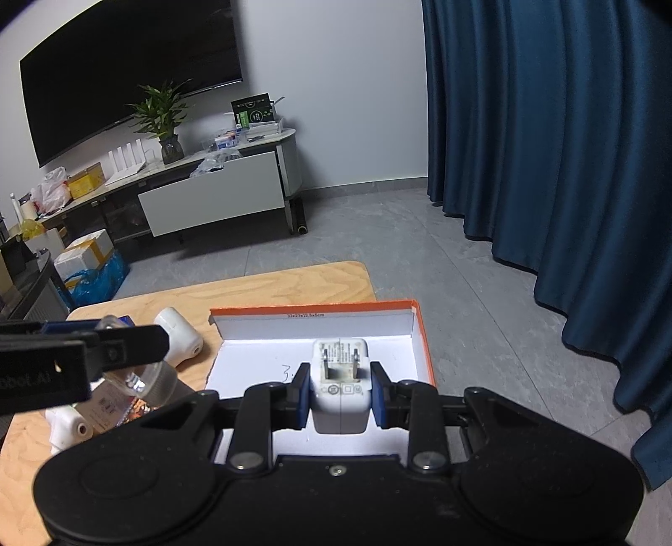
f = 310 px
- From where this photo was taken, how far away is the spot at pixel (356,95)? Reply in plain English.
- Relative to the camera, the spot at pixel (356,95) sits at a depth of 127.8 cm.
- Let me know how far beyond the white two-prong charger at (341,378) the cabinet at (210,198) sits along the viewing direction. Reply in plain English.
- How much farther the cabinet at (210,198) is than the white two-prong charger at (341,378) from the camera: 95.2 cm.
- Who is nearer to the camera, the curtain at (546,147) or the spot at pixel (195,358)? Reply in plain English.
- Checking the curtain at (546,147) against the spot at pixel (195,358), the one with less depth is the spot at pixel (195,358).
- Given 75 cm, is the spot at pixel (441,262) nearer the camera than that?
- no
